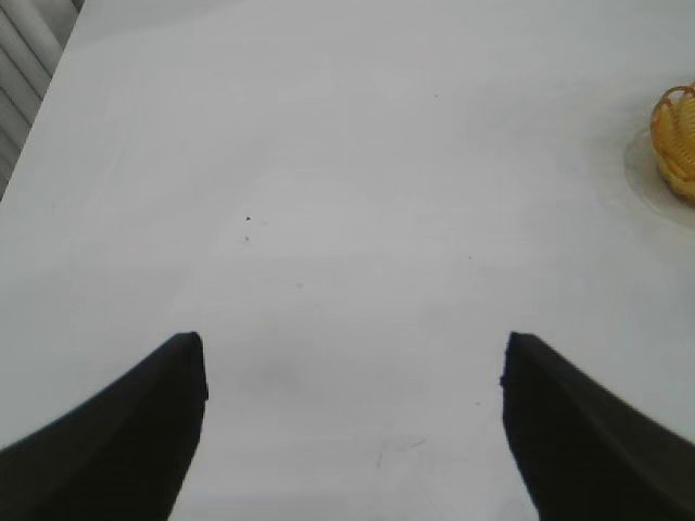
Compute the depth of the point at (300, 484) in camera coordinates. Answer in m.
0.331m.

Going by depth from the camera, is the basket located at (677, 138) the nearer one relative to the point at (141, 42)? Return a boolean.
True

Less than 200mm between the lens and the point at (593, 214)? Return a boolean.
False

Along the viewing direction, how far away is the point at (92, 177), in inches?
About 18.6in.

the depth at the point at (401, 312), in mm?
Close to 393mm.

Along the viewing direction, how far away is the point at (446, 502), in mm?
Maybe 324mm.

